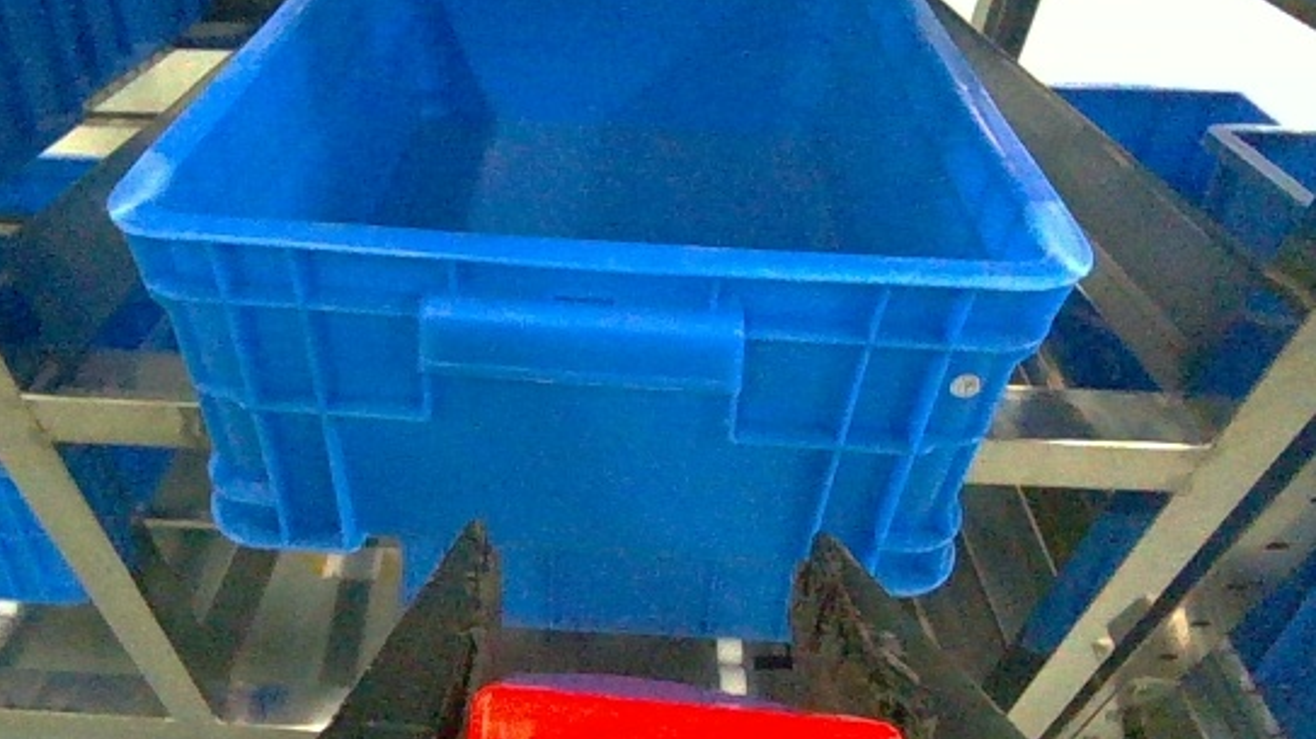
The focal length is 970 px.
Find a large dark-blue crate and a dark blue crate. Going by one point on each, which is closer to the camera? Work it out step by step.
Large dark-blue crate: at (461, 158), depth ≈ 69.9 cm
Dark blue crate: at (1263, 170), depth ≈ 78.0 cm
Depths: 69.9 < 78.0
Closer: large dark-blue crate
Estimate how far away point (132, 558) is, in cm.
66.7
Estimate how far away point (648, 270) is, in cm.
28.7
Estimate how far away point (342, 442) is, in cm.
35.8
